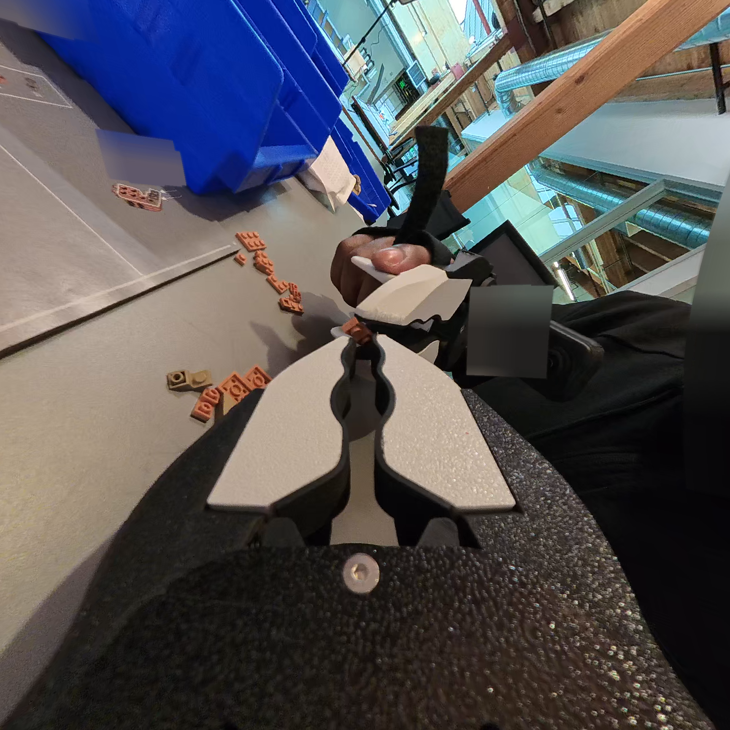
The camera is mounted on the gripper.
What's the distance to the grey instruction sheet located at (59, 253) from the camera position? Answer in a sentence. From where the picture was taken, the grey instruction sheet located at (59, 253) is about 128 mm away.
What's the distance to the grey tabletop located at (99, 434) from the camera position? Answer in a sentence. From where the picture was taken, the grey tabletop located at (99, 434) is about 111 mm away.
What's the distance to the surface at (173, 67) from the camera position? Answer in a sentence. From where the picture was taken, the surface at (173, 67) is about 179 mm away.
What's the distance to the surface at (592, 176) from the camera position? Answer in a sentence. From where the picture was taken, the surface at (592, 176) is about 3700 mm away.
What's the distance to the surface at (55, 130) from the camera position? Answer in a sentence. From where the picture was taken, the surface at (55, 130) is about 156 mm away.
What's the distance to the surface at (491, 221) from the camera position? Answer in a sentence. From where the picture was taken, the surface at (491, 221) is about 4498 mm away.
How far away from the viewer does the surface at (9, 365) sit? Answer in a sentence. The surface at (9, 365) sits 102 mm from the camera.
